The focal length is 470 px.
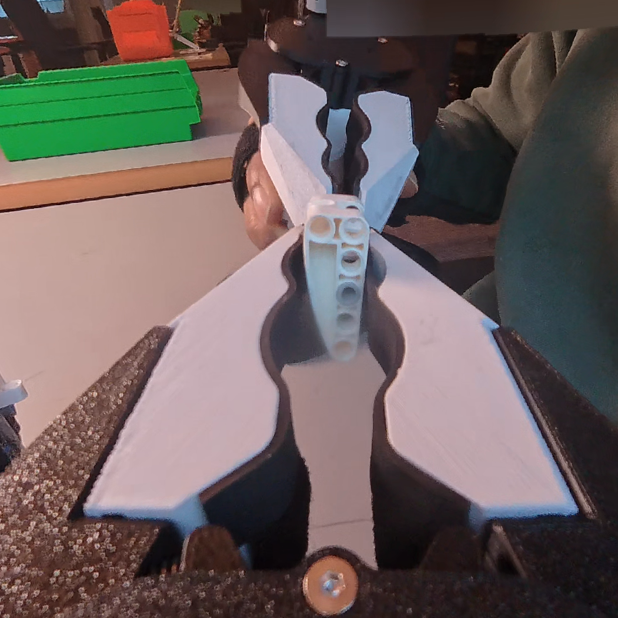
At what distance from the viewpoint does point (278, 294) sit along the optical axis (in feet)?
0.349

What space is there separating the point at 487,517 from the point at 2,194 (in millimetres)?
717

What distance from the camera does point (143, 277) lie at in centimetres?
44.7

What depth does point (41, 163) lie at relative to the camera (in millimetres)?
694

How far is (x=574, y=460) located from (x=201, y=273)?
0.401 meters

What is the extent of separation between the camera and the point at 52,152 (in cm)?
72.1

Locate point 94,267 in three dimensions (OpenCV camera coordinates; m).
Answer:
(-0.206, -0.042, 0.475)

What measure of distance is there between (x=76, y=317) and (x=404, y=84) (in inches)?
12.46

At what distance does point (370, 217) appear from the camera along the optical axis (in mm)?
159

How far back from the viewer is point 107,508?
6.7cm

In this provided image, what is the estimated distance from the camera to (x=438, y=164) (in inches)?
13.67

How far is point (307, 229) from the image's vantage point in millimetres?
113

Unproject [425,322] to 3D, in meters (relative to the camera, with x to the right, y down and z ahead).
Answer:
(0.024, 0.003, 0.097)

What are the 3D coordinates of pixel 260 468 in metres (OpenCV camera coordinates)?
(-0.007, 0.023, 0.071)

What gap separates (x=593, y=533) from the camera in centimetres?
6.0

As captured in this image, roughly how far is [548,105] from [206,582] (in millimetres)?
284
